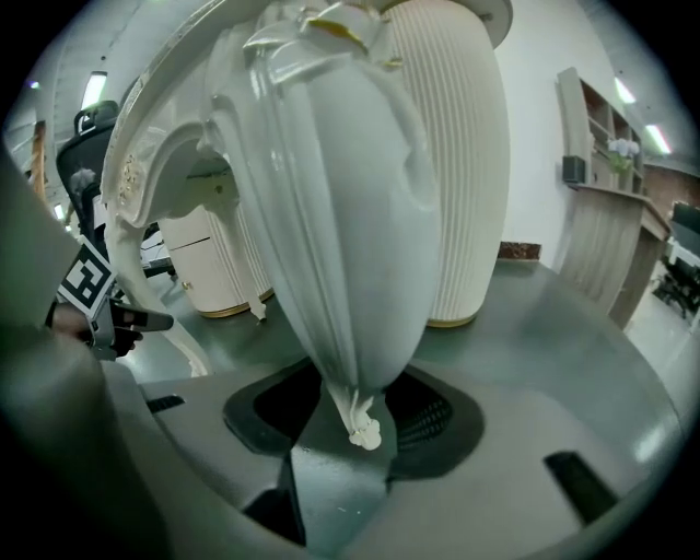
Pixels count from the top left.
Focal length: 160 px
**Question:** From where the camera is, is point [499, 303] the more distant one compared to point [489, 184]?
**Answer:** Yes

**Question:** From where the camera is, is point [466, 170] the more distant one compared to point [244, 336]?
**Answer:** No

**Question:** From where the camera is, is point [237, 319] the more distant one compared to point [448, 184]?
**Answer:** Yes

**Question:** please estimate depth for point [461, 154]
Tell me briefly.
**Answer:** Depth: 14.6 centimeters.

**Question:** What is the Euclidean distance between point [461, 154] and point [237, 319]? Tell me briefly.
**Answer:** The distance is about 56.4 centimeters.

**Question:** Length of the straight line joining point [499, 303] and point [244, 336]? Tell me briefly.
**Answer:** I get 69.0 centimeters.

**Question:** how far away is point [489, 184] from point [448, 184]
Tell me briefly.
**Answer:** It's about 5.3 centimeters.

